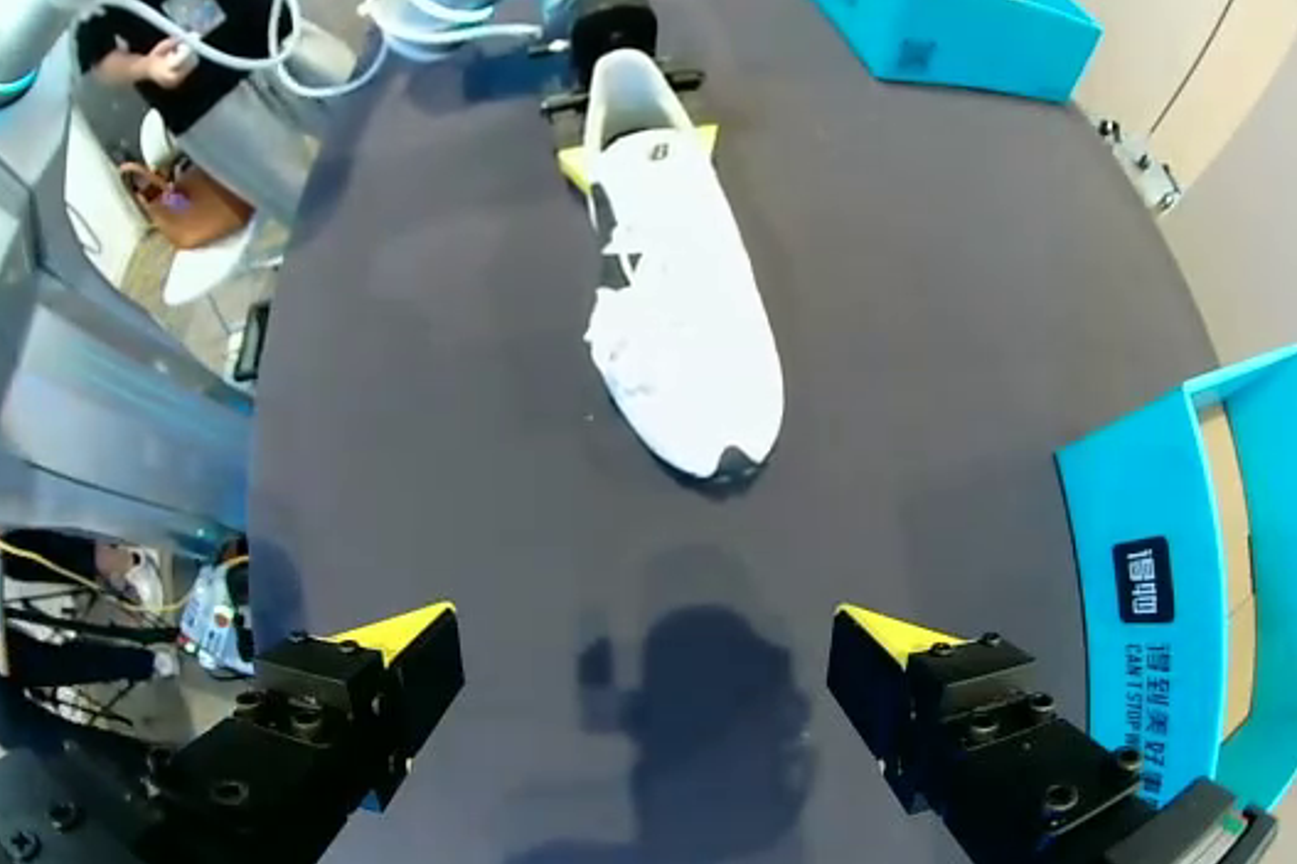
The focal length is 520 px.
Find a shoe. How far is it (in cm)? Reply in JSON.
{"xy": [680, 338], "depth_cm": 27.5}
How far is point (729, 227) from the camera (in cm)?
29.0
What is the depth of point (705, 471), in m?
0.278
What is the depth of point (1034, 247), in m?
0.347
